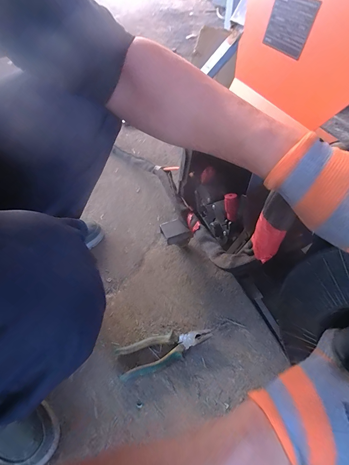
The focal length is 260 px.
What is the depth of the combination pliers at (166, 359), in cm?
53.2
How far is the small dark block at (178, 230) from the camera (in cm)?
64.2
